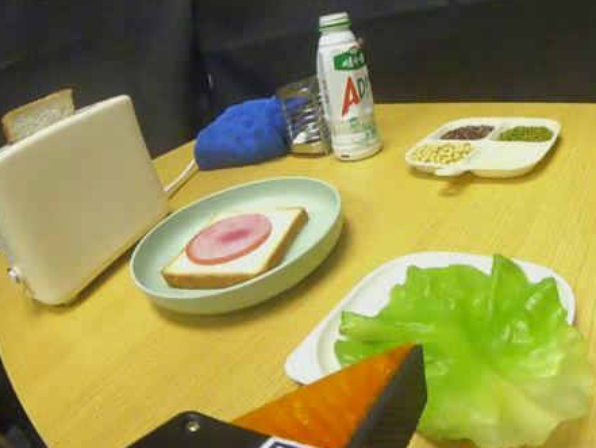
Q1. Give the depth of the spot at column 475, row 83 relative to the camera. A rough figure will do.
A1. Roughly 0.65 m from the viewpoint.

Q2. From where this photo was taken, how far away is the spot at column 377, row 261? A rough figure will do.
A2. I'd say 0.34 m.

Q3. Which lies at a shorter distance from the camera: the spot at column 423, row 191 or the spot at column 261, row 123?
A3. I'd say the spot at column 423, row 191.

Q4. Do you think the spot at column 503, row 103 or the spot at column 438, row 362 is closer to the camera?
A4. The spot at column 438, row 362 is closer to the camera.

